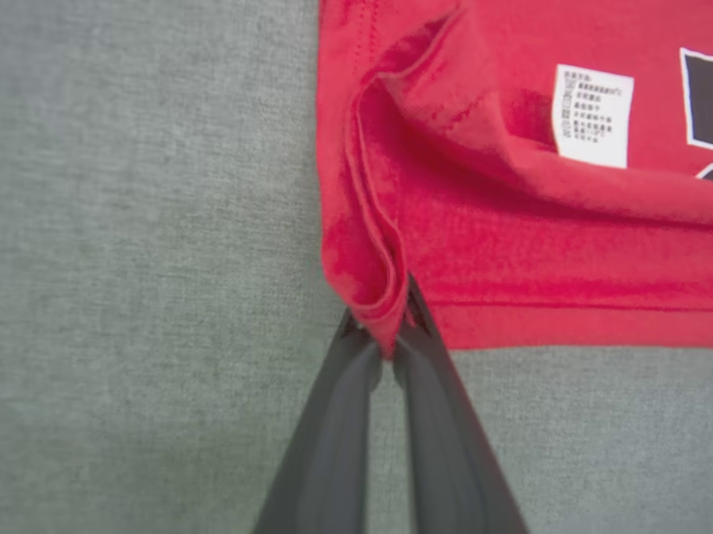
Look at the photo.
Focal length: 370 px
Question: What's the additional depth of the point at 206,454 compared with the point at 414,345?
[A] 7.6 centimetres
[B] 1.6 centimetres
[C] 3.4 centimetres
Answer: C

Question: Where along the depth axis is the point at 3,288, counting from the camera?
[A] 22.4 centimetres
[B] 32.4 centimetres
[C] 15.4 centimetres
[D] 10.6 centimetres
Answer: D

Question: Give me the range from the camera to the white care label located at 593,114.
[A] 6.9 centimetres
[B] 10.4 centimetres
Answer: B

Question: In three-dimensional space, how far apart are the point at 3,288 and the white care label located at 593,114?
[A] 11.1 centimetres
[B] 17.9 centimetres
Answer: B

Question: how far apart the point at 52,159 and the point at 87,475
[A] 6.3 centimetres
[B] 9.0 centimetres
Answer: B

